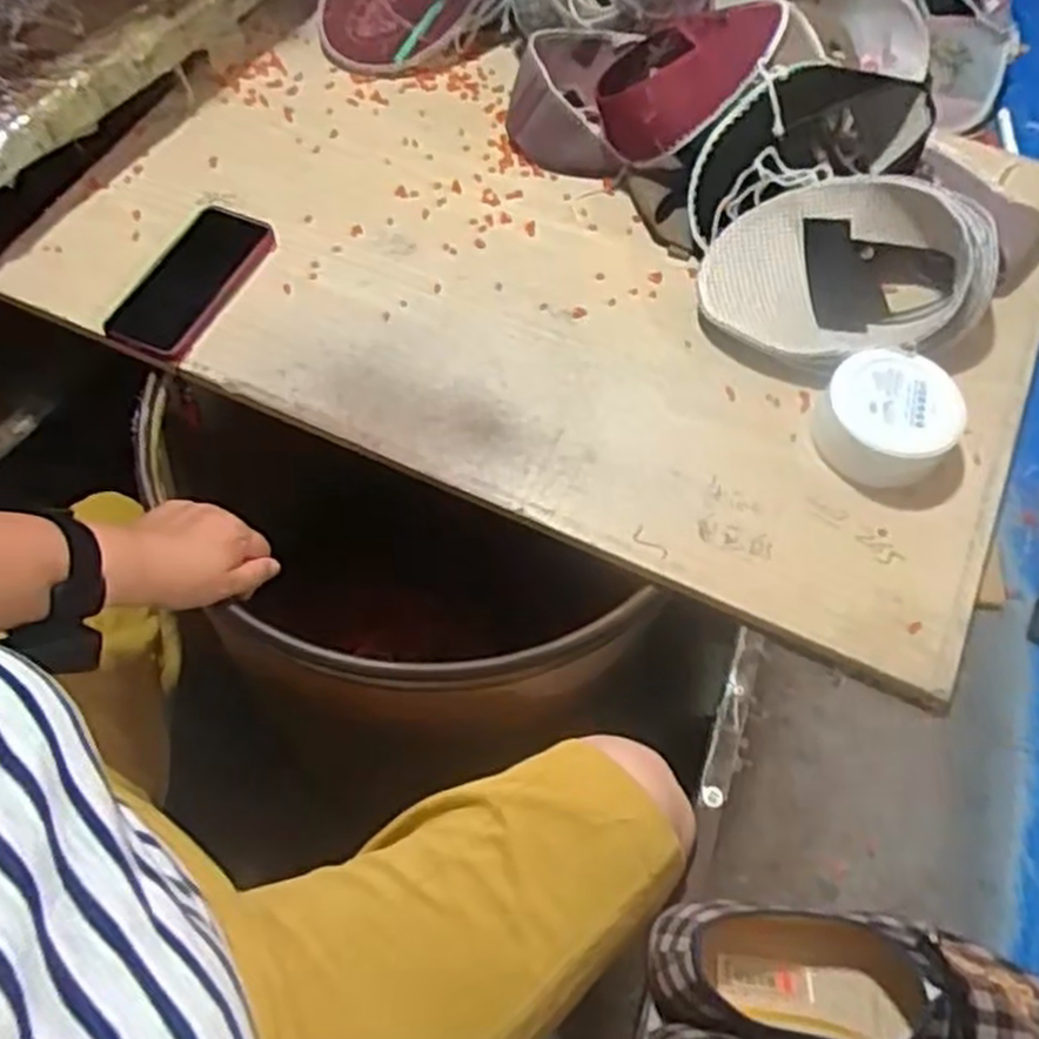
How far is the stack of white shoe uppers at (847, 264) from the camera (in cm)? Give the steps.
Edges: (698, 308), (998, 237)
Real size parallel to the image plane ~ 25.8 cm
Size in pixels = sqrt((998 - 698)**2 + (308 - 237)**2) = 308 px
Focal length ~ 880 px
Depth = focal length * real size / size in pixels = 880 * 25.8 / 308 = 73.7 cm
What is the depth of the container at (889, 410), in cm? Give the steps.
Edges: (811, 419), (967, 419)
Real size parallel to the image plane ~ 12.2 cm
Size in pixels = 967 - 811 = 156 px
Depth = focal length * real size / size in pixels = 880 * 12.2 / 156 = 68.8 cm
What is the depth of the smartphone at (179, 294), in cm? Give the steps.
Edges: (246, 217), (134, 351)
Real size parallel to the image plane ~ 15.5 cm
Size in pixels = sqrt((246 - 134)**2 + (351 - 217)**2) = 175 px
Depth = focal length * real size / size in pixels = 880 * 15.5 / 175 = 77.9 cm
